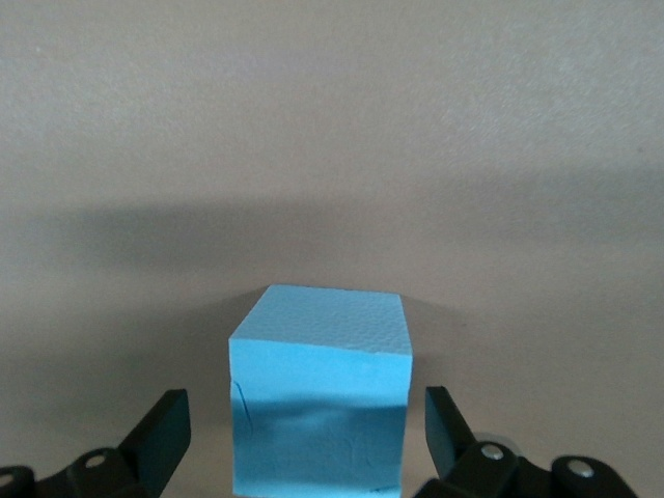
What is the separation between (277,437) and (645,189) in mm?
172

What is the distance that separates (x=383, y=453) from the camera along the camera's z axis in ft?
0.427

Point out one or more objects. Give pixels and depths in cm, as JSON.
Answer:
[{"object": "blue block", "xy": [317, 399], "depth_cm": 12.8}]

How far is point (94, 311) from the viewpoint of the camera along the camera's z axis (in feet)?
0.629

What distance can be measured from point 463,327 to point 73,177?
7.39 inches

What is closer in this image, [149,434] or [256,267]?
[149,434]

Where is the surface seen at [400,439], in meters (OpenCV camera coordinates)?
(0.021, 0.061, 0.129)

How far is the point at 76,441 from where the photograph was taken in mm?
209

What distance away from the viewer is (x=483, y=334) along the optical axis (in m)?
0.180

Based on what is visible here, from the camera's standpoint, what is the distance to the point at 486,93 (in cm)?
15.9

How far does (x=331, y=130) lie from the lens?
16.6 cm

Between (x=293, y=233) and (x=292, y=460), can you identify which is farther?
(x=293, y=233)

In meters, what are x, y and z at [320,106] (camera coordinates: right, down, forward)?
(-0.006, -0.059, 0.164)

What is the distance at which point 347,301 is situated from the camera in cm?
16.5

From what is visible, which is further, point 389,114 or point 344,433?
point 389,114

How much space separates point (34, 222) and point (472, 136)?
0.654 feet

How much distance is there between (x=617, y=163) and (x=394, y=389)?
5.06 inches

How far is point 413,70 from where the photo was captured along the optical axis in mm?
159
